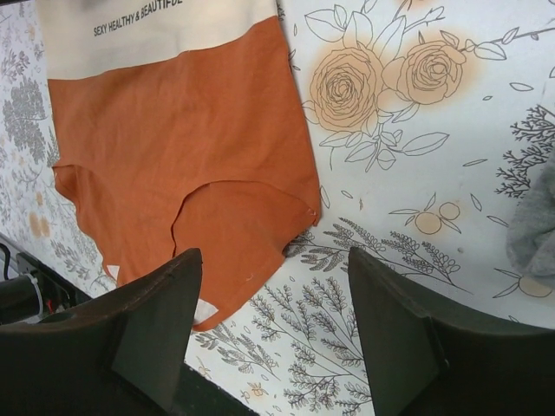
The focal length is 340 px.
* **the spot at x=458, y=291 depth value (meters):** 0.156
* **est. distance the spot at x=257, y=324 to the spot at x=458, y=291 (meters):** 0.137
* **distance camera to the spot at x=293, y=154 (meters):** 0.193
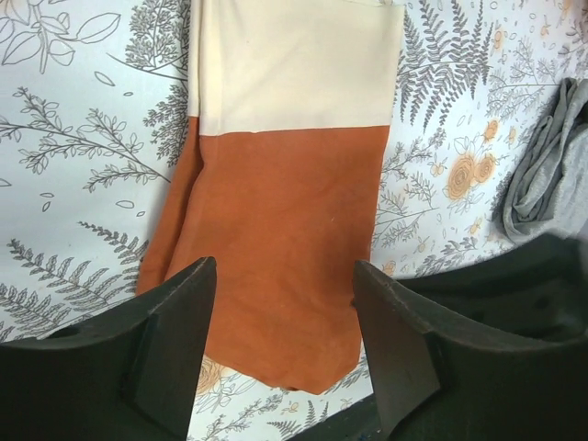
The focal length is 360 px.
* **the spot at x=475, y=341 depth value (meters):** 0.068
* **est. distance the spot at x=390, y=219 to the spot at x=200, y=184 (meters):** 0.178
* **distance camera to the spot at x=200, y=184 (meters):** 0.188
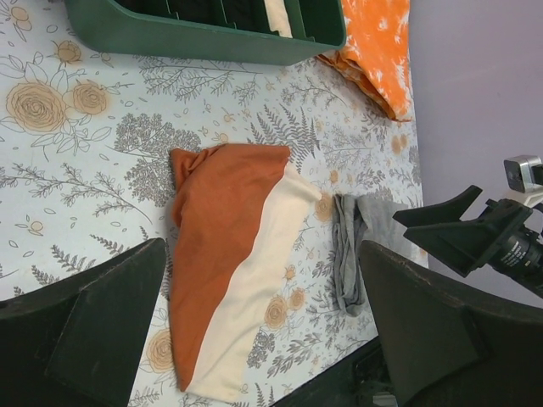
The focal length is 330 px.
* **the spot at x=31, y=129 depth value (meters):** 0.254
* **est. distance the spot at x=214, y=84 to the spot at x=88, y=64 (meters):** 0.132
* **distance camera to the spot at x=299, y=342 (meters):** 0.443
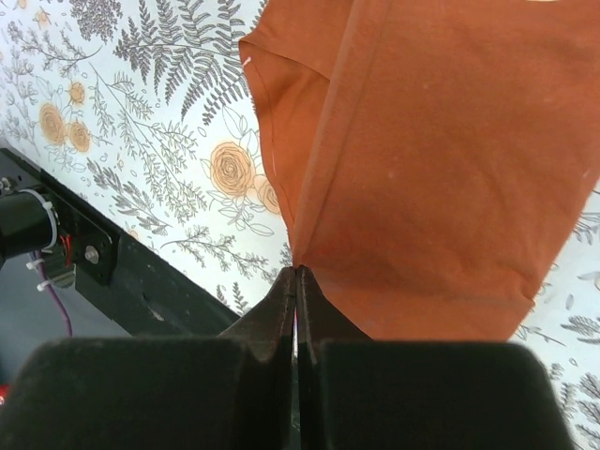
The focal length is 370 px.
* **the spot at x=196, y=282 depth value (meters):** 0.322
* **est. distance the spot at x=146, y=382 to the spot at x=335, y=197 (meters):** 0.147
* **distance camera to the spot at x=146, y=382 (meters):** 0.032
